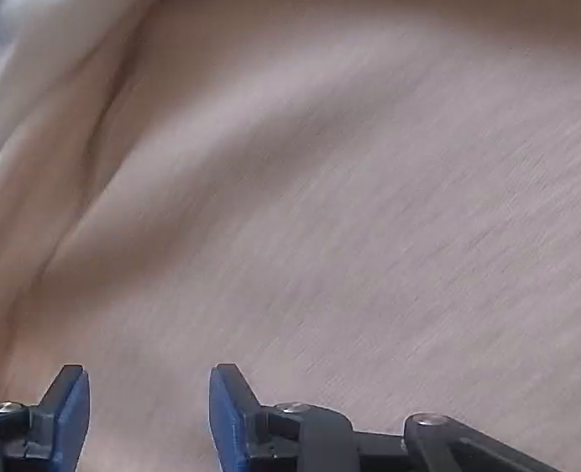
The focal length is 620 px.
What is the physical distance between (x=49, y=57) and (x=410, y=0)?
234 millimetres

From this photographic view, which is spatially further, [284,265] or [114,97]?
[114,97]

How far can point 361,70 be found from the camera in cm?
29.4

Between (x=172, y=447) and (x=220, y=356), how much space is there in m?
0.05

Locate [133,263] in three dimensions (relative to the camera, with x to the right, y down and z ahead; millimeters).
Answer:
(-83, 15, 329)

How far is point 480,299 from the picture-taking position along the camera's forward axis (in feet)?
0.76

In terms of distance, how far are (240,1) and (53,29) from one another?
0.414 ft

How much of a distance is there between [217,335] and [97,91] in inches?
7.81

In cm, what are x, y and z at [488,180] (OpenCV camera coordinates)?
(8.0, -2.1, 24.6)

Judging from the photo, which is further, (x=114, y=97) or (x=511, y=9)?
(x=114, y=97)

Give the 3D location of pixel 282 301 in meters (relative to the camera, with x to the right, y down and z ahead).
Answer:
(-0.003, 0.028, 0.276)

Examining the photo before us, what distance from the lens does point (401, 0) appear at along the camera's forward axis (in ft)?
0.95

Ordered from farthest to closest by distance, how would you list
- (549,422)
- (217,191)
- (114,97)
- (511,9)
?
1. (114,97)
2. (217,191)
3. (511,9)
4. (549,422)

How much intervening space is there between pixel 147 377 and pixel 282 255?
89mm

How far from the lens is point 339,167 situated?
0.28m

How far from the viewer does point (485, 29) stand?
0.26 m

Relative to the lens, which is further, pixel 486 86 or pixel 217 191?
pixel 217 191

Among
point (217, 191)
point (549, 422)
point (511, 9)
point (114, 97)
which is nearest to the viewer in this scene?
point (549, 422)

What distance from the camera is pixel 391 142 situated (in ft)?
0.90

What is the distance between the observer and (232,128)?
1.068ft

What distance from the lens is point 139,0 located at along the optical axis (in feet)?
1.30

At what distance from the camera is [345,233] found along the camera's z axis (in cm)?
27.1

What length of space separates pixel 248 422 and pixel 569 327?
15.6 cm
